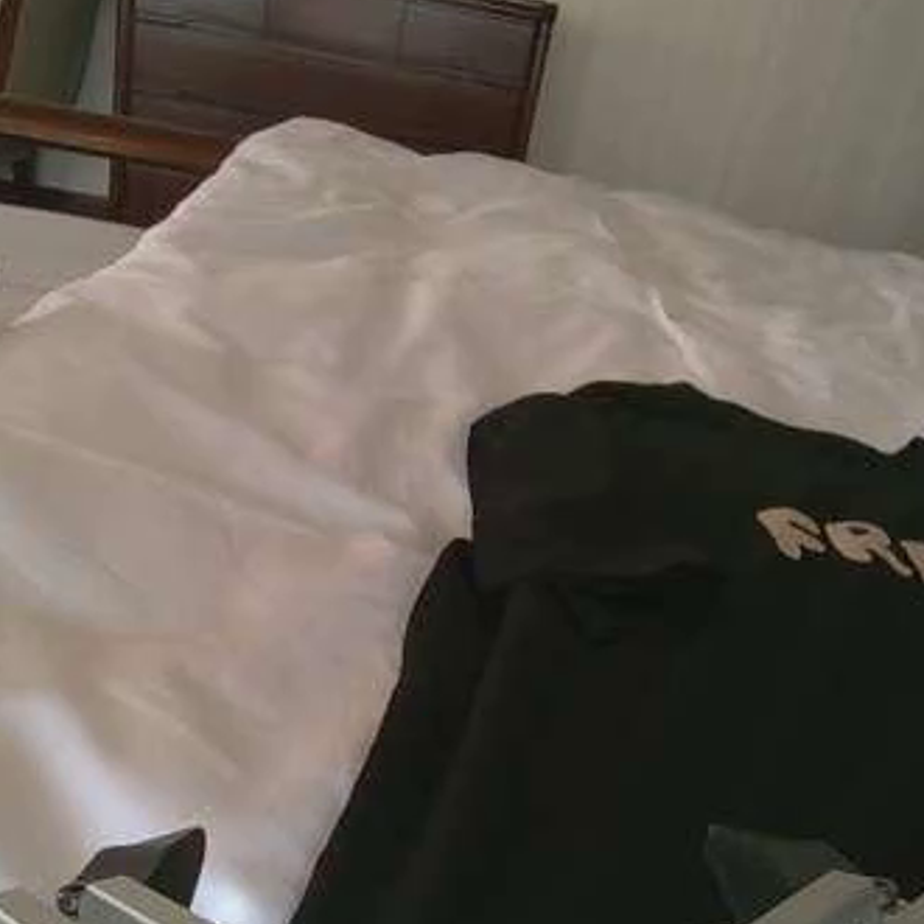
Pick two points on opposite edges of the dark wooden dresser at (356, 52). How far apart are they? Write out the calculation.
Actual size: about 109.3 cm
Edge pixels: (119, 19), (538, 79)
Size in pixels = sqrt((538 - 119)^2 + (79 - 19)^2) = 423 px
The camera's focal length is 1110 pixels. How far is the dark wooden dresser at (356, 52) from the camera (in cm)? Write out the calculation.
Depth = focal length * actual size / size in pixels = 1110 * 109.3 / 423 = 286.8 cm
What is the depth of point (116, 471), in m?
0.439
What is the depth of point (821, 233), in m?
3.487
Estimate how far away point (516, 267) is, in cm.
98.5
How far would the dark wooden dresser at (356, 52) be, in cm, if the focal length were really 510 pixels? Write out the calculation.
Depth = focal length * actual size / size in pixels = 510 * 109.3 / 423 = 131.8 cm
